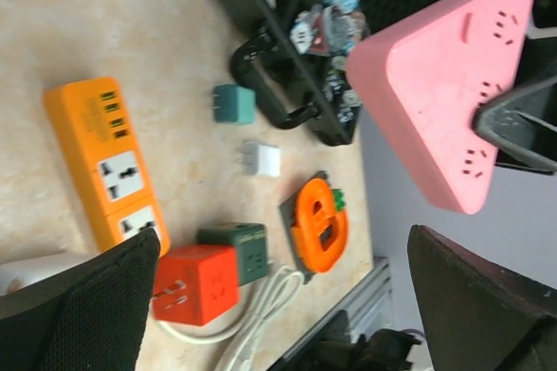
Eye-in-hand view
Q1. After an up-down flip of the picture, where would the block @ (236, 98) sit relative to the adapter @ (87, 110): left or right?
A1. Right.

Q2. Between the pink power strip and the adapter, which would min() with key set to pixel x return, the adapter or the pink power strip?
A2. The adapter.

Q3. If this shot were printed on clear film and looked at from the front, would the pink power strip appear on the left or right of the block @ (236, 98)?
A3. Right.

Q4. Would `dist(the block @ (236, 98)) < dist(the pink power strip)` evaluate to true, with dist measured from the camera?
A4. No.

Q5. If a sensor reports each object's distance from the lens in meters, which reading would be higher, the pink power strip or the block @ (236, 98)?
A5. The block.

